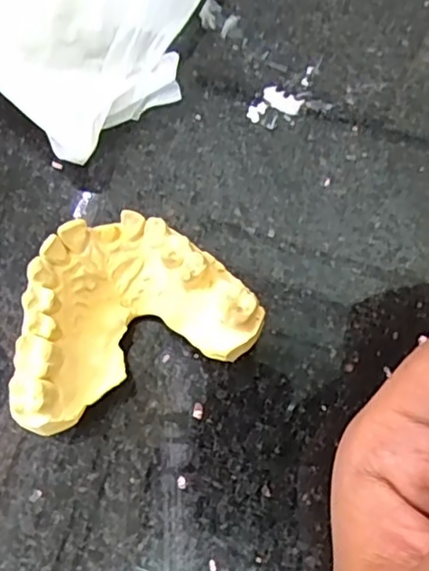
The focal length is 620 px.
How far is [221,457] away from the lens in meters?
0.178

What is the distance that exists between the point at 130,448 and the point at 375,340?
80 millimetres

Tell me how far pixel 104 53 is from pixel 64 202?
0.054 meters

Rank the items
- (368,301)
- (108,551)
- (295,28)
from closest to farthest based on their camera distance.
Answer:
1. (108,551)
2. (368,301)
3. (295,28)

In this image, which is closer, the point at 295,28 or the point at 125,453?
the point at 125,453

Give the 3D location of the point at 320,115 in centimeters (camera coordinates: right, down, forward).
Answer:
(3.6, -5.8, 21.5)

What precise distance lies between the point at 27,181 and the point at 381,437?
0.455 ft

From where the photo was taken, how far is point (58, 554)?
16.9cm

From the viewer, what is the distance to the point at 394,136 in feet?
0.697

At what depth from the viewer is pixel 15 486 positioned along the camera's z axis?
6.88 inches

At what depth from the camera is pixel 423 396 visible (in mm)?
127

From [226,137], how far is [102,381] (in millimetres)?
94

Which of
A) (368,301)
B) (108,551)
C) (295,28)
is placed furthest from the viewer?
(295,28)

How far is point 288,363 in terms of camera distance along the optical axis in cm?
18.7

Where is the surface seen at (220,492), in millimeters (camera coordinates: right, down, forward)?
(2, 59, 175)

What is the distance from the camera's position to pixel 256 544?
0.171 m

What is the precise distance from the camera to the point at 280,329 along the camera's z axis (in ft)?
0.625

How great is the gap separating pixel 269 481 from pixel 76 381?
0.061 m

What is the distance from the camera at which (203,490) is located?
17.5 cm

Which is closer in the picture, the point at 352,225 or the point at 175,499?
the point at 175,499

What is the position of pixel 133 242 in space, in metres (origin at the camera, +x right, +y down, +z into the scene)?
(-0.023, -0.012, 0.179)
